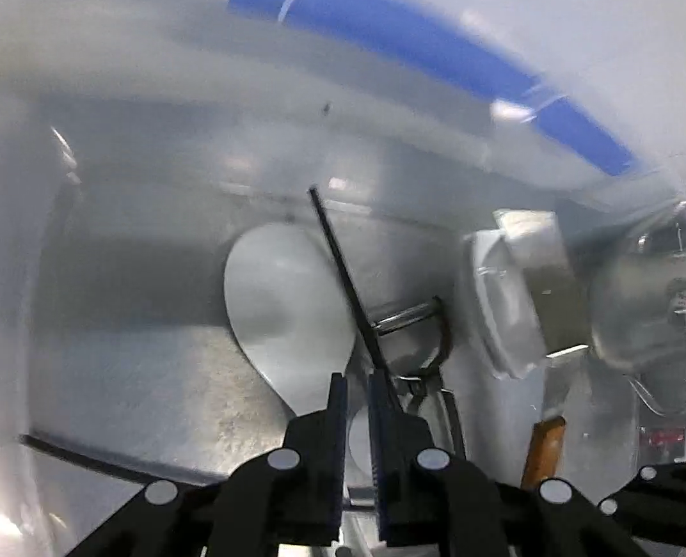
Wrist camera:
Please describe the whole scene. The view looks down into a see-through bin holding a pale, rounded, spoon-like object, a thin black stick and a black-framed item with a shiny bar. On the right are clear plastic pieces and a brown item that looks like a handle. Black gripper fingers come in from the bottom.
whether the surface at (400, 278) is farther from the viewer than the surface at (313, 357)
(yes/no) yes
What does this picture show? A black two-fingered gripper reaches toward a few utensil-like items in a clear plastic bin.
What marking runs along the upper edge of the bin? A blue stripe
